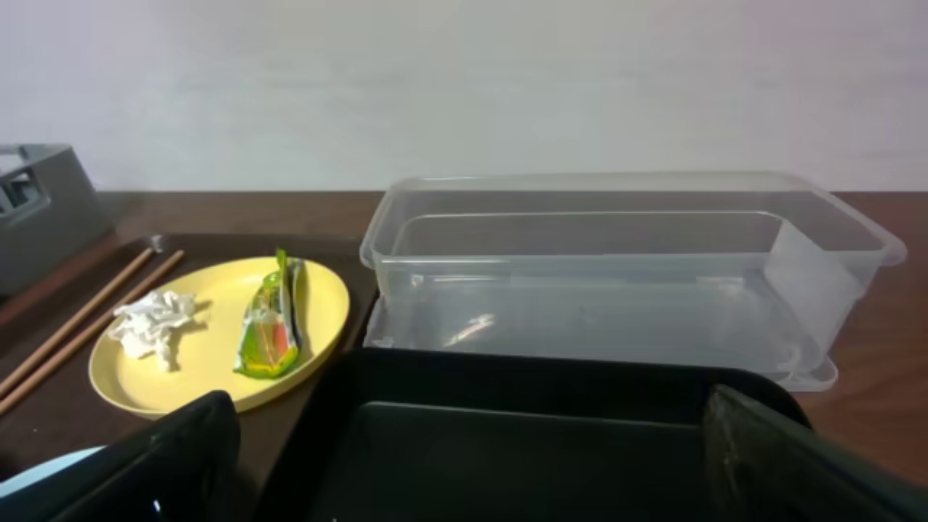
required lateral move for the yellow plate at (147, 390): Left.
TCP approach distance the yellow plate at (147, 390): 182 mm.
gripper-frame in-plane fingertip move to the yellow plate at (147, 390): 218 mm left, then 146 mm down.
